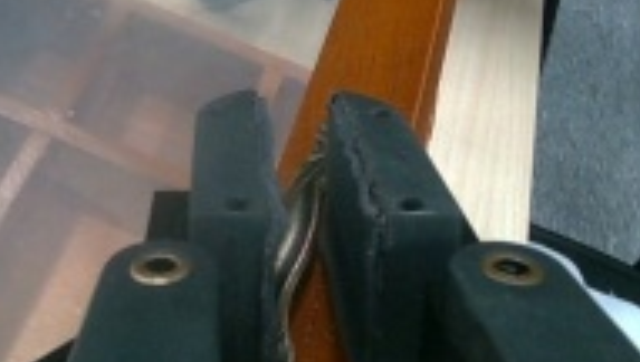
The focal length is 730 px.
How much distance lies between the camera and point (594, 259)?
54.0 centimetres

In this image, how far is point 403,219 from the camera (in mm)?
78

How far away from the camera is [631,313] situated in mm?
434

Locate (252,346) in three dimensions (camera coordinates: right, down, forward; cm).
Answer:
(-0.8, 1.8, 8.3)

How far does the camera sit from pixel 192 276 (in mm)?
71

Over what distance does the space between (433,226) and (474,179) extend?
0.283 m

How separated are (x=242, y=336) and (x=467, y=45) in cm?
34.2

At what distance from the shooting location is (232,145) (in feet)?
0.304

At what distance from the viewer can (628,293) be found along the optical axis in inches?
20.97

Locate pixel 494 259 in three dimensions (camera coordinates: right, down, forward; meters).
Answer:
(0.017, 0.008, 0.077)

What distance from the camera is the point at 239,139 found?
0.094 metres

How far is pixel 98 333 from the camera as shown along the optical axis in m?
0.063

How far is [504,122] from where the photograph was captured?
1.251 ft

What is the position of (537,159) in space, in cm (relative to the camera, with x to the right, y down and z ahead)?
(39.0, -4.4, 139.3)
